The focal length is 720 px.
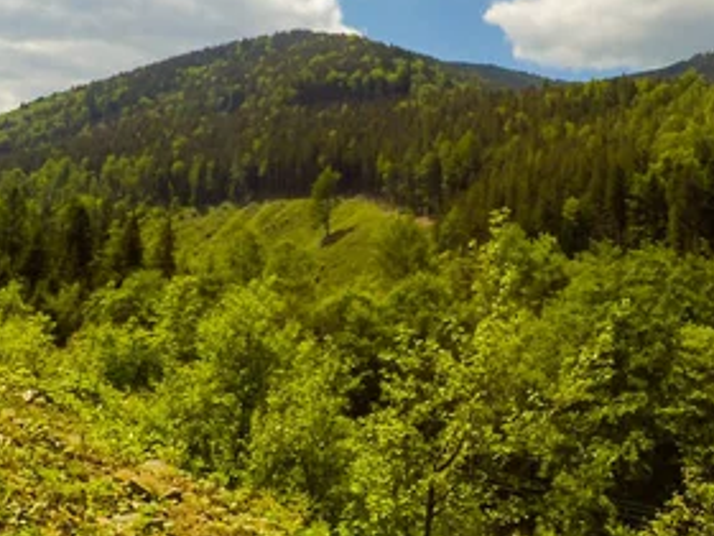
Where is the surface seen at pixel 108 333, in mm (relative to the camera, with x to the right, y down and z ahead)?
(-14198, 3600, 40495)

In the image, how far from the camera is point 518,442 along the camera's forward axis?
1733 cm

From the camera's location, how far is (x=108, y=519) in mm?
10994

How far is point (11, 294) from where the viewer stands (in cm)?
5442

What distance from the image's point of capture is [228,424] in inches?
990

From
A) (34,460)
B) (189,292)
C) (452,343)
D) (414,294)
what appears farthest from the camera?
(414,294)

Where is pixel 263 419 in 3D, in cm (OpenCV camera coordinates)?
(-269, 410, 2068)

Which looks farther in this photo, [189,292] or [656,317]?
[656,317]

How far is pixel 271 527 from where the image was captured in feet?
45.5

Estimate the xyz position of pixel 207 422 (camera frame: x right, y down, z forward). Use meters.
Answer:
(-5.05, 4.98, 24.45)

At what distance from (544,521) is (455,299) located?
40904mm

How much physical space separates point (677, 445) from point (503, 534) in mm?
21214

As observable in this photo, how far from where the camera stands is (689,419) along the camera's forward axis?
59.0m

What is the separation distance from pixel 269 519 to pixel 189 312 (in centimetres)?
3154

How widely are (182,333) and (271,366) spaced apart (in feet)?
47.0

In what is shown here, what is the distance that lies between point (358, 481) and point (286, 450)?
2424mm

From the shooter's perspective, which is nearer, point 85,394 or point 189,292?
point 85,394

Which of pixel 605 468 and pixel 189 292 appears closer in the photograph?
pixel 605 468

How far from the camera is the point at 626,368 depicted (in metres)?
60.4

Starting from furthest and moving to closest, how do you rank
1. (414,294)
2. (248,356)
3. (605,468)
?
(414,294), (605,468), (248,356)

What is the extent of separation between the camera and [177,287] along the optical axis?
156ft

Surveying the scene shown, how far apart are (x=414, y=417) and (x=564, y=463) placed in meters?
31.1

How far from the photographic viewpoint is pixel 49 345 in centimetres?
3200
